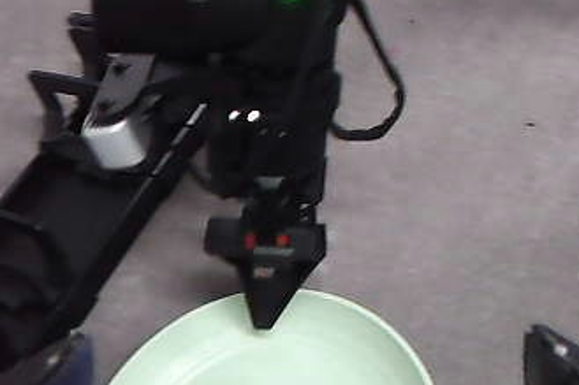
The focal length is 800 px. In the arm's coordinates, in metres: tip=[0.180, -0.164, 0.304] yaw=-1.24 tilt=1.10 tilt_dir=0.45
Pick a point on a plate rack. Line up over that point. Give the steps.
Plate rack: pixel (41, 236)
Going straight down, the gripper lands: below the picture
Error right in the picture ≈ -0.223 m
Error up in the picture ≈ 0.238 m
Picture right, in the arm's axes = (cos(yaw), sin(yaw)) = (cos(-1.24), sin(-1.24)) = (0.325, -0.946)
Picture up, in the arm's axes = (-sin(yaw), cos(yaw)) = (0.946, 0.325)
Move = error right * picture right + error up * picture up = -0.223 * (0.325, -0.946) + 0.238 * (0.946, 0.325) = (0.153, 0.288) m
Goal = tip + move = (0.180, -0.164) + (0.153, 0.288) = (0.333, 0.124) m
Length of the move = sqrt(0.153^2 + 0.288^2) = 0.326 m
Lined up before moving (within 0.02 m)? 0.326 >= 0.02, so no
